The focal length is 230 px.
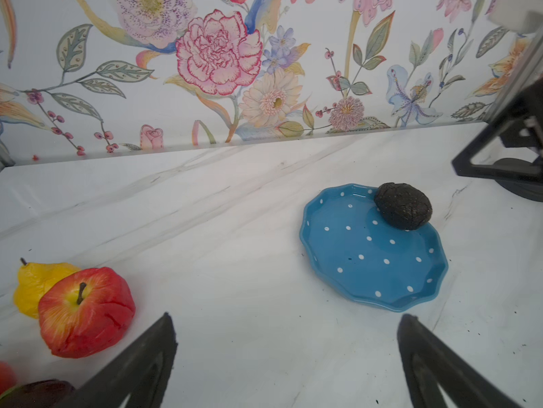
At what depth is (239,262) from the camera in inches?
12.17

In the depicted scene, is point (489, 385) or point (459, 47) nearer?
point (489, 385)

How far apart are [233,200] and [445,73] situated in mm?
577

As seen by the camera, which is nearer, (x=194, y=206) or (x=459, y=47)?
(x=194, y=206)

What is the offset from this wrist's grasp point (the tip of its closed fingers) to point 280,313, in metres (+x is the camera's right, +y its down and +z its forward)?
(0.004, 0.069, 0.169)

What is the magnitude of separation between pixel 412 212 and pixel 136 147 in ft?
1.754

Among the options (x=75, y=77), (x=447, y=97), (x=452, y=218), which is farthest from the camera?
(x=447, y=97)

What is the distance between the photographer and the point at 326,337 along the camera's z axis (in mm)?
247

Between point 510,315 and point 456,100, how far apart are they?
54.2 cm

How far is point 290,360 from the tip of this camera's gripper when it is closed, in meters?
0.172

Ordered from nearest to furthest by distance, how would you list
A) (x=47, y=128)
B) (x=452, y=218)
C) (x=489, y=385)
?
(x=489, y=385) < (x=452, y=218) < (x=47, y=128)

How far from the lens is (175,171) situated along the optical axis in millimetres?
438

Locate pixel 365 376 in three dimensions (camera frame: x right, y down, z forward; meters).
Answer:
(0.094, 0.160, 0.224)

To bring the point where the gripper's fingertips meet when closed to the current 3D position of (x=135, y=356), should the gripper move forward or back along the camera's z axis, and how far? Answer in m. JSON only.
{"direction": "back", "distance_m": 0.020}

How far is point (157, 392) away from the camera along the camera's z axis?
0.088 meters

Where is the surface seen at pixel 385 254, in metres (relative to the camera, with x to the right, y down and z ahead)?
(0.154, 0.064, 0.301)

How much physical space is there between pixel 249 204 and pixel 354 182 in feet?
0.649

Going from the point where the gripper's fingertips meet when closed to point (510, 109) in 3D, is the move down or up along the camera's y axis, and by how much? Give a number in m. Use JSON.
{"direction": "up", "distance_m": 0.104}

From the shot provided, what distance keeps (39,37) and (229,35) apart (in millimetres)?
286

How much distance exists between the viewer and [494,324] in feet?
0.824

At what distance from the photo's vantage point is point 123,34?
1.254ft

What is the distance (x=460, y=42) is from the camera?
1.559 feet

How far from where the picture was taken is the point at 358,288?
0.271m

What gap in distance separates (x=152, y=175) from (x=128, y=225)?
0.360 ft

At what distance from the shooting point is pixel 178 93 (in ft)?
1.477

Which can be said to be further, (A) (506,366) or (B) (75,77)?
(B) (75,77)

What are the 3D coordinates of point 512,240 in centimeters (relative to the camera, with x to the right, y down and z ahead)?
(37.3, 5.3, 32.7)
